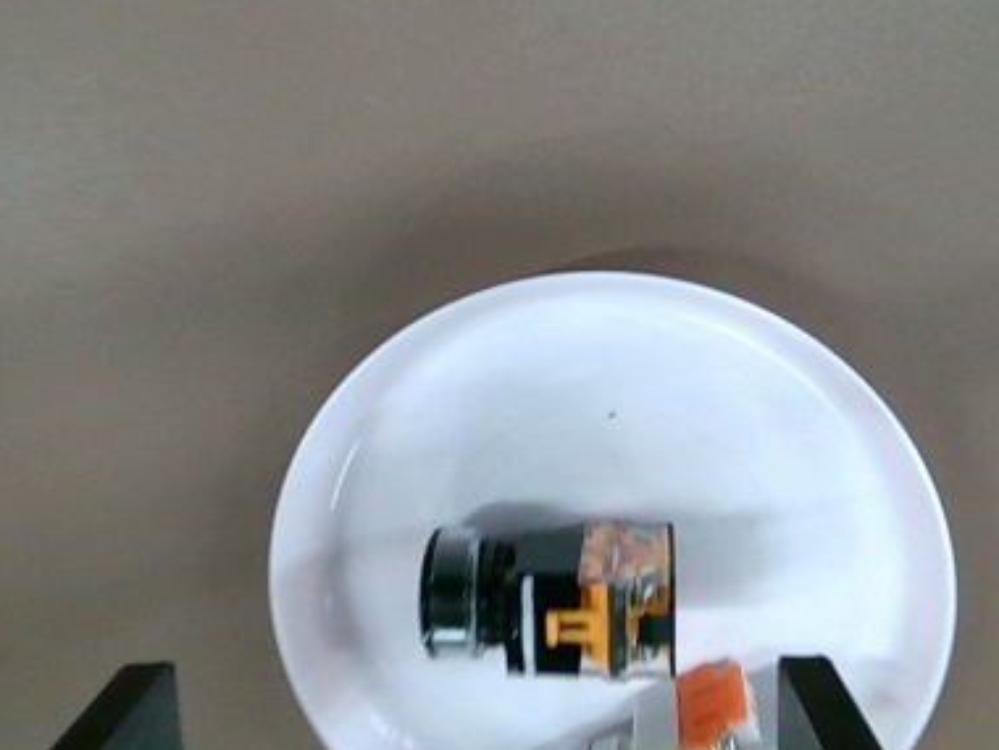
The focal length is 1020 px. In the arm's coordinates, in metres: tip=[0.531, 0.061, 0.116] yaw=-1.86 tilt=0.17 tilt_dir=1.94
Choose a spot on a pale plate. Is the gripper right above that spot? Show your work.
Pale plate: pixel (548, 401)
Going straight down, the gripper lands at: (558, 428)
Error right in the image ≈ -0.003 m
Error up in the image ≈ 0.009 m
Image right, in the arm's axes = (cos(yaw), sin(yaw)) = (cos(-1.86), sin(-1.86)) = (-0.285, -0.958)
Image up, in the arm's axes = (-sin(yaw), cos(yaw)) = (0.958, -0.285)
Move = error right × image right + error up × image up = -0.003 × (-0.285, -0.958) + 0.009 × (0.958, -0.285) = (0.009, 0.000) m
Goal = tip + move = (0.531, 0.061) + (0.009, 0.000) = (0.540, 0.061) m
Length of the move = √(0.009² + 0.000²) = 0.009 m
Lined up (within 0.02 m)? 0.009 < 0.02, so yes
